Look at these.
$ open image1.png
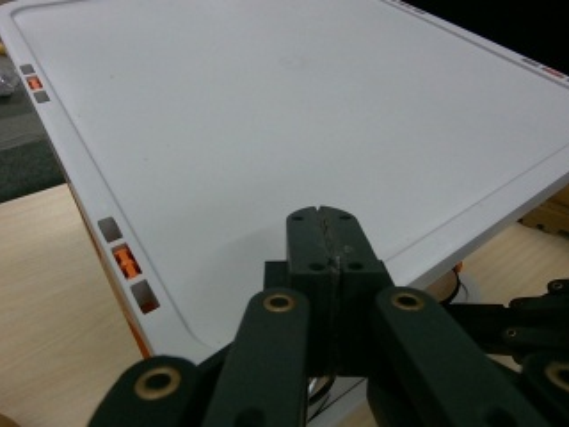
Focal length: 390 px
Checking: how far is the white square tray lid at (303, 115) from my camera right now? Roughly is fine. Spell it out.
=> seventeen centimetres
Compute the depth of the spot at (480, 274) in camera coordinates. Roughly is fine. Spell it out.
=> thirty-three centimetres
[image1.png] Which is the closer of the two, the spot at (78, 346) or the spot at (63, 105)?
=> the spot at (63, 105)
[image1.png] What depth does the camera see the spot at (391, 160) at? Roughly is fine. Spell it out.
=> fifteen centimetres
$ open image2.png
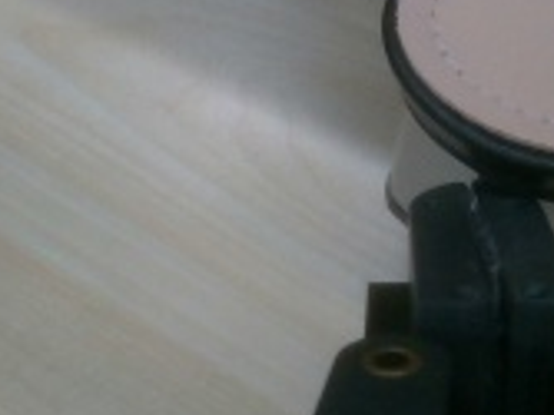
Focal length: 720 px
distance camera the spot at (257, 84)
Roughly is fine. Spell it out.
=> twenty centimetres
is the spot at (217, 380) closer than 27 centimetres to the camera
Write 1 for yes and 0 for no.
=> 1
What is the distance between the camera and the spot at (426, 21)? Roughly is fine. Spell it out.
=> ten centimetres
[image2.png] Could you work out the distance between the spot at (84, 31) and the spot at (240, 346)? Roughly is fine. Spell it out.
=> eleven centimetres
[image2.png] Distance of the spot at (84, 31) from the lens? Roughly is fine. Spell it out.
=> twenty-two centimetres
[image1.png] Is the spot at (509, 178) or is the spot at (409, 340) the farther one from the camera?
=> the spot at (509, 178)
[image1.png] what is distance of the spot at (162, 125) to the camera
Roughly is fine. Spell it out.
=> sixteen centimetres
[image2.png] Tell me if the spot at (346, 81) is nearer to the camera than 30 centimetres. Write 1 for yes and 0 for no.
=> 1
